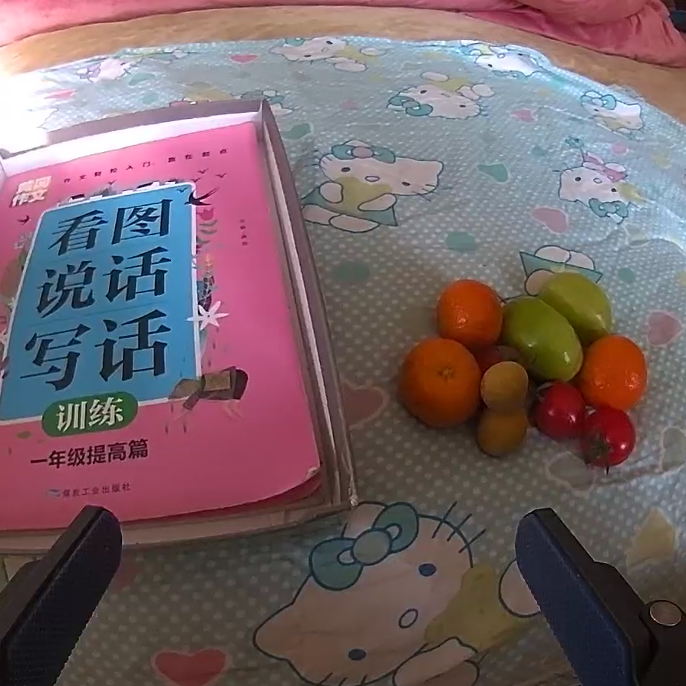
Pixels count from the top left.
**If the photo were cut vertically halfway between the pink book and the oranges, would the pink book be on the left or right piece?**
Left.

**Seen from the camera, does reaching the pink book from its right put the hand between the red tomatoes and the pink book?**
Yes.

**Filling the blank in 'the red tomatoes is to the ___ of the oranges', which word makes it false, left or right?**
Left.

